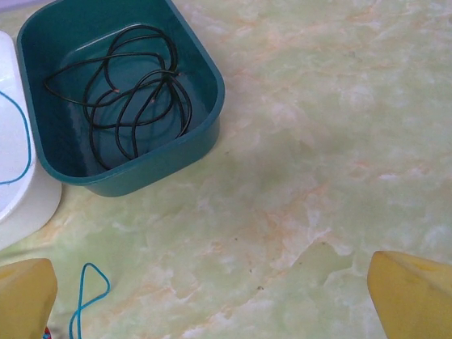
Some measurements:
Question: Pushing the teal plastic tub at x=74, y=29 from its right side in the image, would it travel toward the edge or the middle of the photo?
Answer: the edge

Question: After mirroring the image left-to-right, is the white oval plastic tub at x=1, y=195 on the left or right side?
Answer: right

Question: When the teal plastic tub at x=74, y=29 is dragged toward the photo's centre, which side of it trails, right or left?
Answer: left

